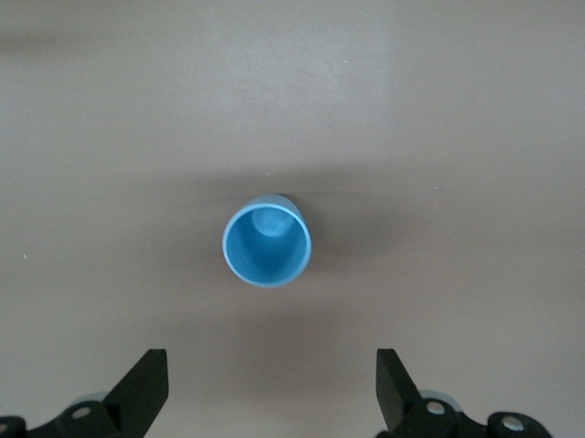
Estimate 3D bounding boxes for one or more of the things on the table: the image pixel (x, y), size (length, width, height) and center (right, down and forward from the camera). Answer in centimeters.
1. blue plastic cup: [268, 243], [8.4, 7.8, 10.2], [-2.5, 1.0, 36.7] cm

